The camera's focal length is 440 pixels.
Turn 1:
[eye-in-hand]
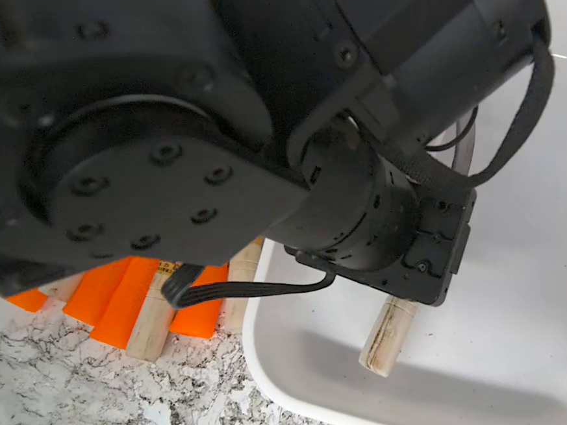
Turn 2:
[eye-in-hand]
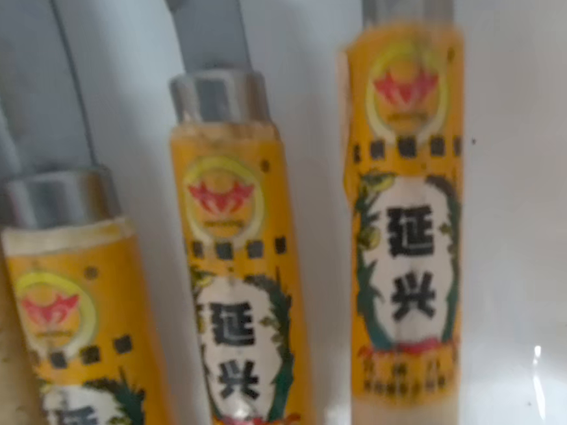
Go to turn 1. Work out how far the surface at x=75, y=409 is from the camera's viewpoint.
The depth is 374 mm.
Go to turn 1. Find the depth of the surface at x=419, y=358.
It's roughly 314 mm from the lens.
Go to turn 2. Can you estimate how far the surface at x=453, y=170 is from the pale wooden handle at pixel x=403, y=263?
roughly 19 mm
